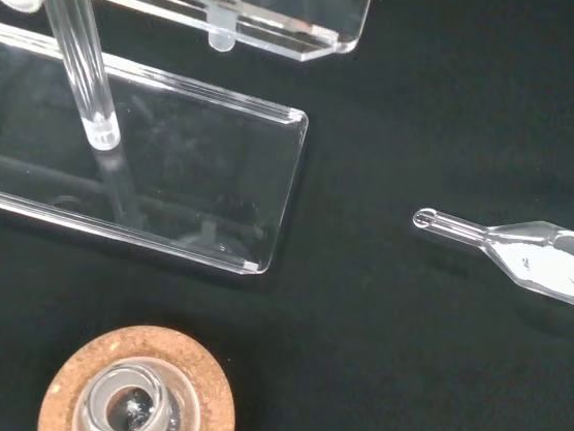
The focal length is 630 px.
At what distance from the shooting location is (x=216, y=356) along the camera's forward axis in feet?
0.975

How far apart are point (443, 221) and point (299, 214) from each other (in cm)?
7.6

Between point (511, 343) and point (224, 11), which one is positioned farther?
point (511, 343)

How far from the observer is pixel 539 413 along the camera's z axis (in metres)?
0.310

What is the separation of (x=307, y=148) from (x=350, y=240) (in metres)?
0.056

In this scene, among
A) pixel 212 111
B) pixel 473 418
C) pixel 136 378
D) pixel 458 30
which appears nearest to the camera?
pixel 136 378

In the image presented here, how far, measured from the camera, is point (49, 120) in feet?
1.068

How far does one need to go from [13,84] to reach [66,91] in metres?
0.027

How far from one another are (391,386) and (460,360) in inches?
1.50

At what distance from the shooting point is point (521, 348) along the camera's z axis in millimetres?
320

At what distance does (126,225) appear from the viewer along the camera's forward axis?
312 mm

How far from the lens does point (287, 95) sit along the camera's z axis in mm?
352

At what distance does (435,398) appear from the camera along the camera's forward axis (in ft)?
1.002

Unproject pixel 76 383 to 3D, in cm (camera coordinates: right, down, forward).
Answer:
(-8.9, 7.1, 26.8)

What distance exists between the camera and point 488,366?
315 mm

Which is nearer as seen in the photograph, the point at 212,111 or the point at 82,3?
the point at 82,3

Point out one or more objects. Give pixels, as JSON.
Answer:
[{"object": "cork ring", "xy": [137, 408]}]

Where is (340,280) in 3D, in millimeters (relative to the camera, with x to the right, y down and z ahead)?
(27, 33, 319)
